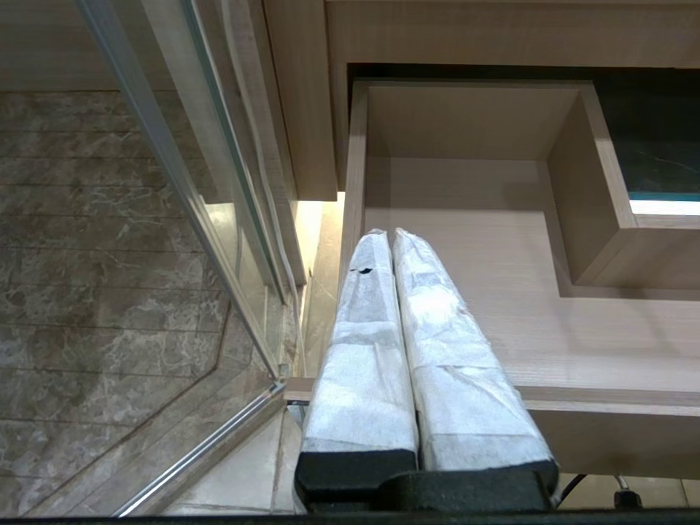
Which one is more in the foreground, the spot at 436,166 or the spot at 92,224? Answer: spot at 436,166
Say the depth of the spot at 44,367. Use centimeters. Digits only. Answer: 74
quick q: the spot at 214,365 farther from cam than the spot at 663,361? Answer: Yes
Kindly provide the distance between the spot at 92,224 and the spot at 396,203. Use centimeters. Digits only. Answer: 62
